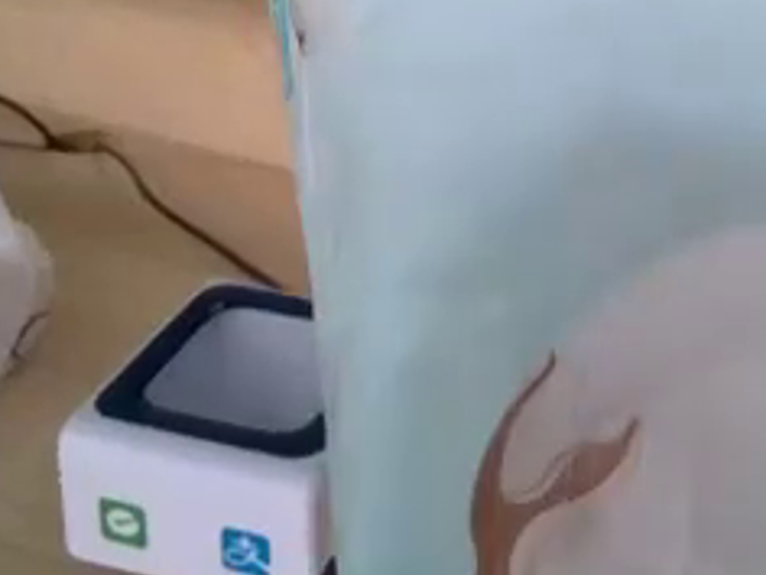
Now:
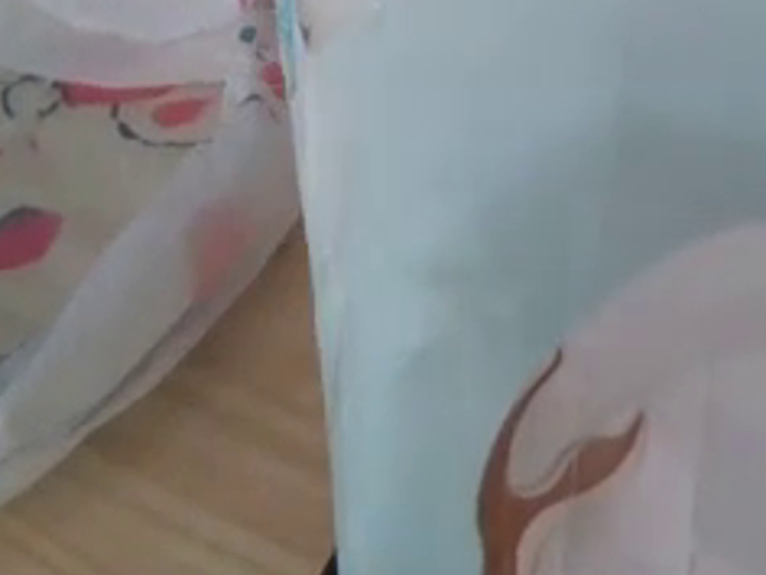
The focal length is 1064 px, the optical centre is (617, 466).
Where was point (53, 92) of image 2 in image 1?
out of view
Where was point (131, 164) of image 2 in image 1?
out of view
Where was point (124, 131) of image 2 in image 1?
out of view
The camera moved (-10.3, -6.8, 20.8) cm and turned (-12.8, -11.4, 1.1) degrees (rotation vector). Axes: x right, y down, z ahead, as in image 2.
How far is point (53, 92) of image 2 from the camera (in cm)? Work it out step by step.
Same point in image 1: out of view, so can't triangulate
Depth by eye ≈ 33.6 cm
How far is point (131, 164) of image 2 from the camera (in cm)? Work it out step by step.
Same point in image 1: out of view, so can't triangulate
Depth by eye ≈ 30.5 cm
